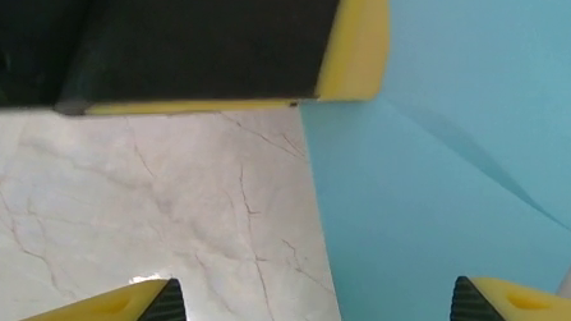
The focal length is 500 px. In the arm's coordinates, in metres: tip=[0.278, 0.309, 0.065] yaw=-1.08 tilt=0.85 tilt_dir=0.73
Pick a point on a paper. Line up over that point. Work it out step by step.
Paper: at (413, 216)
Spot straight below the gripper: (367, 303)
Gap right in the picture ≈ 0.014 m
Gap up in the picture ≈ 0.024 m
Picture right, in the arm's axes = (cos(yaw), sin(yaw)) = (cos(-1.08), sin(-1.08)) = (0.471, -0.882)
Picture up, in the arm's axes = (-sin(yaw), cos(yaw)) = (0.882, 0.471)
Move = gap right × picture right + gap up × picture up = 0.014 × (0.471, -0.882) + 0.024 × (0.882, 0.471) = (0.028, -0.001) m
Goal = tip + move = (0.278, 0.309) + (0.028, -0.001) = (0.306, 0.308) m
Distance to move = √(0.028² + (-0.001)²) = 0.028 m
Lined up already (within 0.02 m)? 0.028 ≥ 0.02, so no
